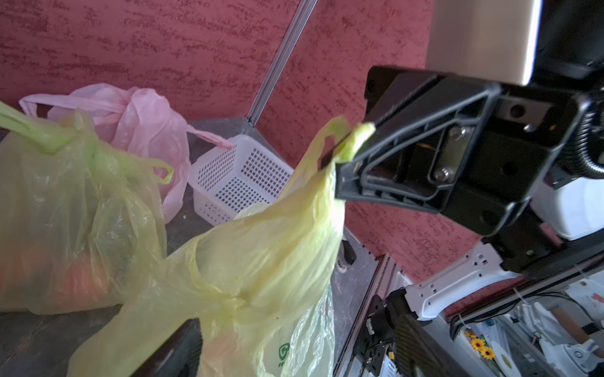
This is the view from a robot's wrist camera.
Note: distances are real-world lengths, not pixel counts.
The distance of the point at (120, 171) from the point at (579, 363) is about 1721 mm.
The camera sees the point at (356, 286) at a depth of 672 mm.
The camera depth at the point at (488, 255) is 398 mm.
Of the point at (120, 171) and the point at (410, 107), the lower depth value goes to the point at (410, 107).
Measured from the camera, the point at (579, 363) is 1001 mm away.
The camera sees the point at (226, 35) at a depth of 642 mm.
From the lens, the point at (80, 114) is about 273 mm away.
